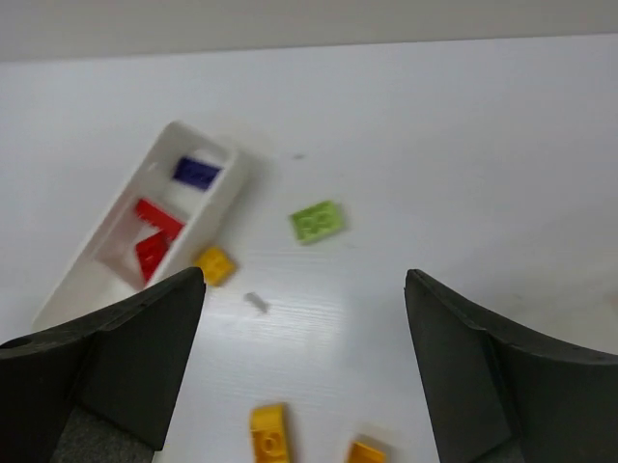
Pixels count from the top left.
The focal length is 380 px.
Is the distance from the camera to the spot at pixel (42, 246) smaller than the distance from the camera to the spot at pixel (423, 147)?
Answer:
no
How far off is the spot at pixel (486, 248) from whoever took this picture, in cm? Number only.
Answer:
37.1
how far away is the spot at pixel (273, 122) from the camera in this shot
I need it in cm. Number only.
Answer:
44.7
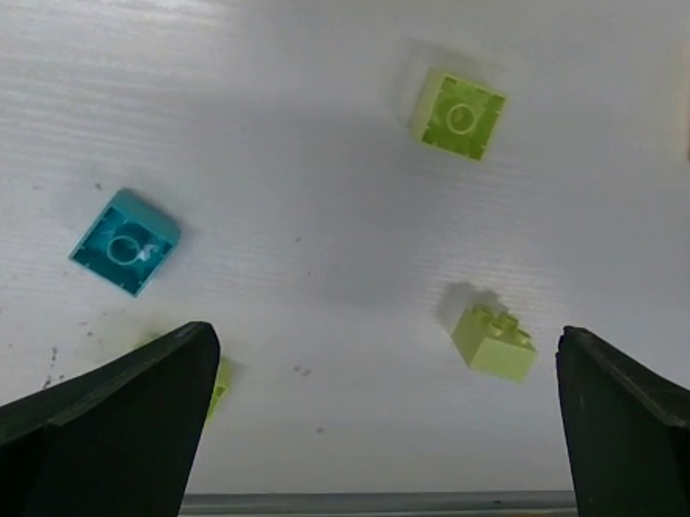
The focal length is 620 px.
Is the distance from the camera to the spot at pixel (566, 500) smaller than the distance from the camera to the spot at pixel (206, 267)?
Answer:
no
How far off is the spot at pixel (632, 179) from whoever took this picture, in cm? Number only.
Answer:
30.6
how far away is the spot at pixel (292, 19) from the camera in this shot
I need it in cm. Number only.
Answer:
26.0
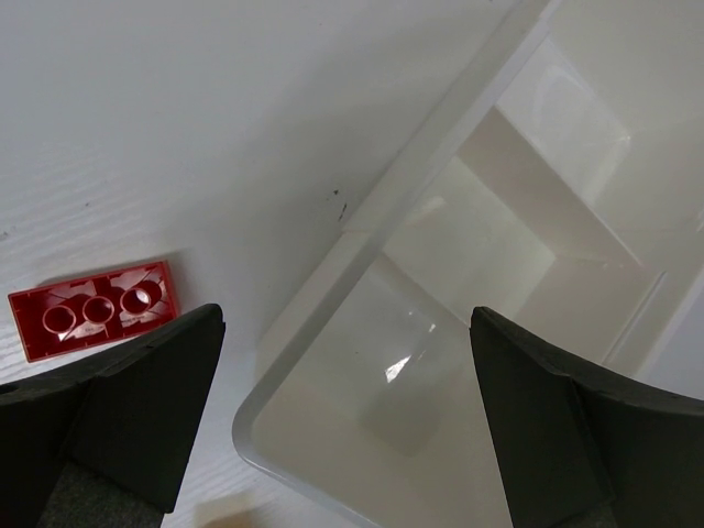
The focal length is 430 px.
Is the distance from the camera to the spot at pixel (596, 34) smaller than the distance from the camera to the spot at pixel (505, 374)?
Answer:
no
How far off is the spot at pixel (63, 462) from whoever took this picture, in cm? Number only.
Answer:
7.2
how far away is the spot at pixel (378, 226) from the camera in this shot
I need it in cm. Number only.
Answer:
15.6
